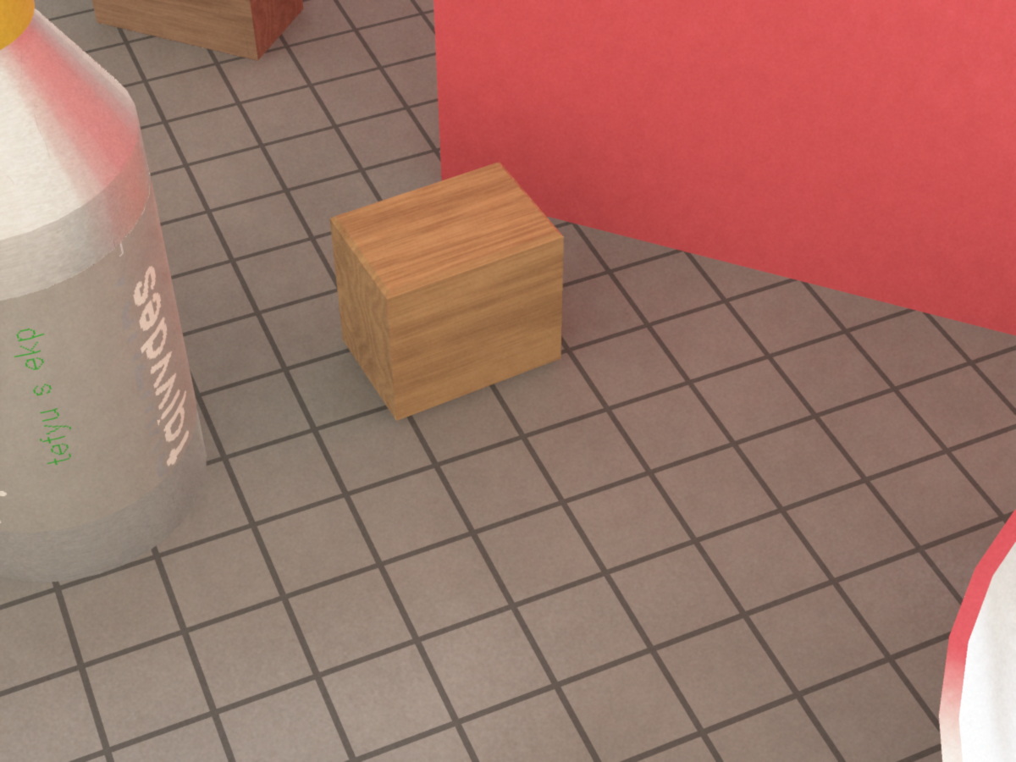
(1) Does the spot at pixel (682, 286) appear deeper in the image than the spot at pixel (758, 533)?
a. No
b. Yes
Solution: b.
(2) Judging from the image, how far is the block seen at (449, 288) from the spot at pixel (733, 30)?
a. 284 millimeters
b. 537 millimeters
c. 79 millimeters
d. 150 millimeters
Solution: c.
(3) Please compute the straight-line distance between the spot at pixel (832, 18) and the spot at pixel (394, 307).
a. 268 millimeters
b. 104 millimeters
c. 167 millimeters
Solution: b.
